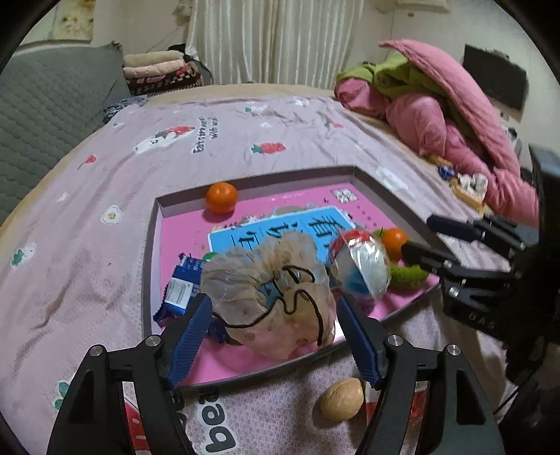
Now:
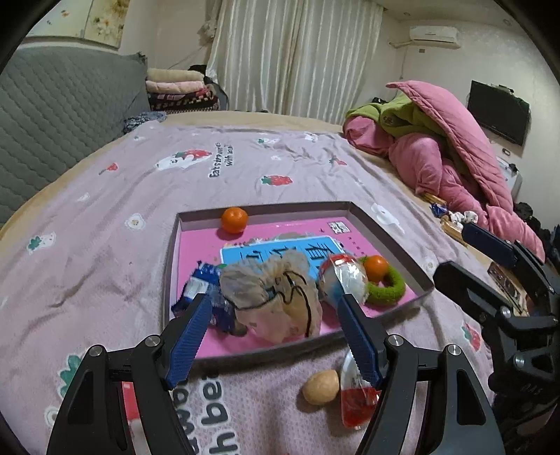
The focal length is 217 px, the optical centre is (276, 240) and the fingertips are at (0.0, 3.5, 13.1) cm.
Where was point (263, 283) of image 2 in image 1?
[257, 282]
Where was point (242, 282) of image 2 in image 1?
[229, 284]
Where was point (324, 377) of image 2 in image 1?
[346, 390]
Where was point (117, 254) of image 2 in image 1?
[95, 256]
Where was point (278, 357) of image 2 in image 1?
[287, 368]
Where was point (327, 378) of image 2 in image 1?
[350, 391]
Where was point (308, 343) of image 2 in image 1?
[322, 350]
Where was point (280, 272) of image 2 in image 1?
[278, 263]
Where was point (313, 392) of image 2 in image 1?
[333, 408]
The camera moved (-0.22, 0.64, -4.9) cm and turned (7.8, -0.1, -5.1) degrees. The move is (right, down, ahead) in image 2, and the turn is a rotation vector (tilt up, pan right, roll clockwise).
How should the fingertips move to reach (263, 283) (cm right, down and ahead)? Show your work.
In image 1: (257, 282)
Lens distortion: small
Corrected for the turn = (257, 282) rotated by (-7.8, 0.1, 5.1) degrees = (252, 312)
Shift in y = 312 - 283 = 29 px
Pixels from centre = 312 - 240 = 72 px
Depth = (focal length * move down - pixels from centre * move ahead) / shift = (217 * 0.64 - 72 * (-4.9)) / 29 = (138.88 - (-352.8)) / 29 = 491.68 / 29 = 17.0 cm
Right of the camera ≈ -1.1 cm
Down from the camera ≈ 3.5 cm
From the fingertips = (right, down, depth) - fingertips = (-1.1, 3.5, 17.0) - (0.0, 3.5, 13.1) = (-1.1, 0.0, 3.9) cm
If I closed now, would that point be between the fingertips? no
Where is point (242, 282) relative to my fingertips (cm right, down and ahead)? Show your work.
In image 1: (229, 284)
Lens distortion: small
Corrected for the turn = (229, 284) rotated by (-7.8, 0.1, 5.1) degrees = (222, 311)
Shift in y = 311 - 282 = 29 px
Pixels from centre = 311 - 240 = 71 px
Depth = (focal length * move down - pixels from centre * move ahead) / shift = (217 * 0.64 - 71 * (-4.9)) / 29 = (138.88 - (-347.9)) / 29 = 486.78 / 29 = 16.8 cm
Right of the camera ≈ -2.8 cm
Down from the camera ≈ 3.3 cm
From the fingertips = (right, down, depth) - fingertips = (-2.8, 3.3, 16.8) - (0.0, 3.5, 13.1) = (-2.8, -0.2, 3.7) cm
If I closed now, would that point be between the fingertips? no
